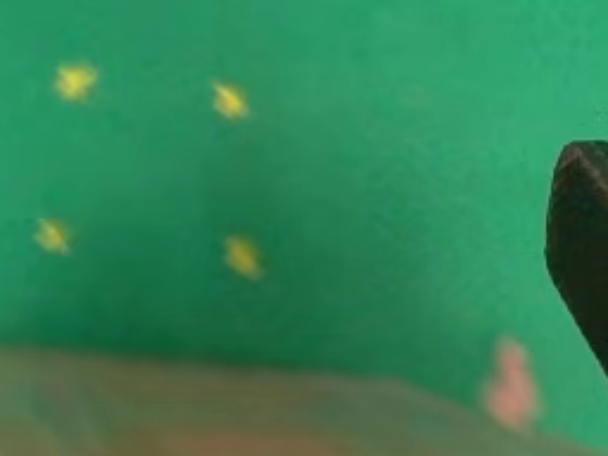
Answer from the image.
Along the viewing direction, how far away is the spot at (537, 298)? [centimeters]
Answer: About 42.2 centimeters from the camera.
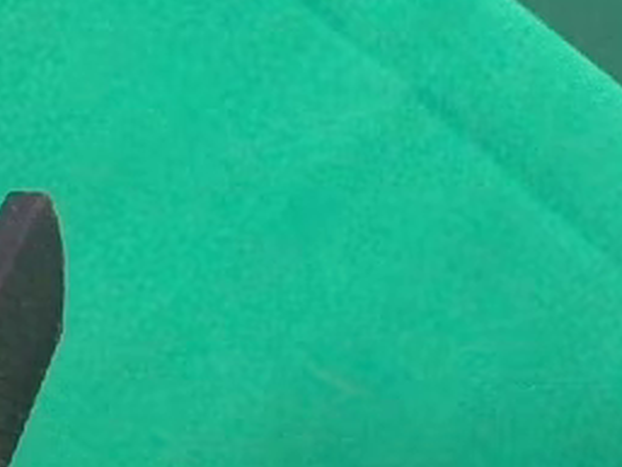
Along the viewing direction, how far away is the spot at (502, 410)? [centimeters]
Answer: About 43.9 centimeters from the camera.
